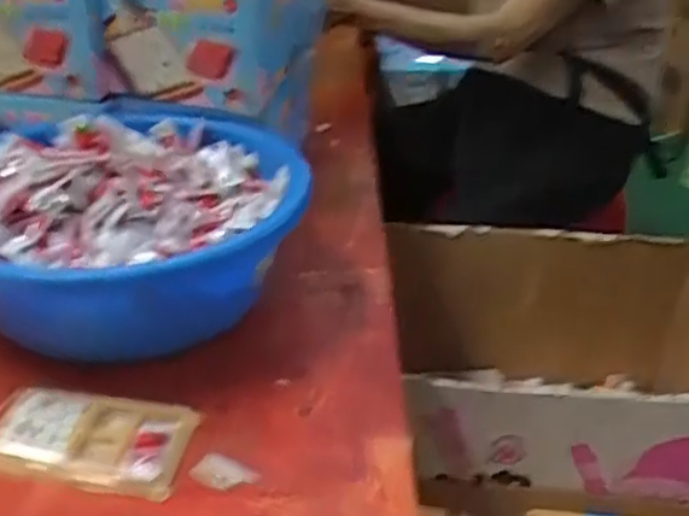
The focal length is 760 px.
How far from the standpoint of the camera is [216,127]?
2.516ft

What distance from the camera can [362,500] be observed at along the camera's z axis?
19.75 inches

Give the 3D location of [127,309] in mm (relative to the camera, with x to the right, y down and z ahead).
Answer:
(-159, 38, 549)

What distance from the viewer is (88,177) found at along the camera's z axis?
69.3 centimetres

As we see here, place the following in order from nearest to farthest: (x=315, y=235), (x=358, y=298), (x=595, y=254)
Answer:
(x=358, y=298) → (x=315, y=235) → (x=595, y=254)

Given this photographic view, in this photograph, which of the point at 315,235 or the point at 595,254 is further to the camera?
the point at 595,254

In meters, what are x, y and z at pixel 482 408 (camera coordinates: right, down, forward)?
(0.142, 0.156, 0.793)

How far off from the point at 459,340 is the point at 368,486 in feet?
2.16

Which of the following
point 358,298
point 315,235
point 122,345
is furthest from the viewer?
point 315,235

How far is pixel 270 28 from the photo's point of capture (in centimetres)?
74.7

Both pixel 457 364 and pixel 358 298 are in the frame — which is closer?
pixel 358 298

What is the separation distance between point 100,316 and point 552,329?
0.78 m

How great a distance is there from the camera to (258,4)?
697 mm

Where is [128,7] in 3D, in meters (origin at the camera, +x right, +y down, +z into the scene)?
(-0.209, -0.243, 0.726)

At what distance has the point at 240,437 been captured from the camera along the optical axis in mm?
543

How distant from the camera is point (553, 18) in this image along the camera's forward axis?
1.26 metres

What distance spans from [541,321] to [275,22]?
0.62 metres

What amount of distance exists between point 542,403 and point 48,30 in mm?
622

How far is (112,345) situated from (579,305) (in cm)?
75.7

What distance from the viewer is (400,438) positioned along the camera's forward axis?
553mm

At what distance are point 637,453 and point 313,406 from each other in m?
0.41

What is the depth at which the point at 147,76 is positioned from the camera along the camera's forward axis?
75.6cm

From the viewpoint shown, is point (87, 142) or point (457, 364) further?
point (457, 364)
